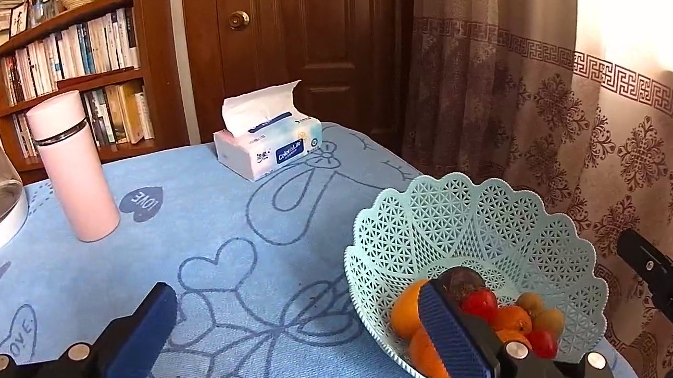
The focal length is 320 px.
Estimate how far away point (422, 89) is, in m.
0.861
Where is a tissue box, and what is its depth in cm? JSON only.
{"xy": [273, 136], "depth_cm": 40.0}
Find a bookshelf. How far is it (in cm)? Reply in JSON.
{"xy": [157, 71], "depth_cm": 90.4}
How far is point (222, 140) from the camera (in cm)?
41.8
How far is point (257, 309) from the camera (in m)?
0.237
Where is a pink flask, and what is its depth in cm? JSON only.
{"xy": [59, 127], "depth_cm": 24.0}
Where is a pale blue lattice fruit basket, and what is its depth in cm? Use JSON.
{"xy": [429, 228], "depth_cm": 27.7}
